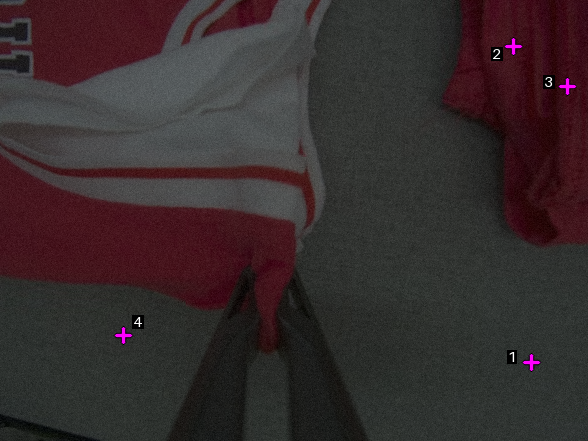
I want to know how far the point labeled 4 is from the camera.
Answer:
13.5 centimetres.
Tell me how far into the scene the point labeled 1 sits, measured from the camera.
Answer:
15.2 centimetres.
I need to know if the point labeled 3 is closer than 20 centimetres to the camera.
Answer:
Yes.
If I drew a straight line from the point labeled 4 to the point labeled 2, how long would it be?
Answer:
19.5 centimetres.
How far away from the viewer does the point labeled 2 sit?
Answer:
10.6 centimetres.
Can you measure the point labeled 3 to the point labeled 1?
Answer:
12.8 centimetres.
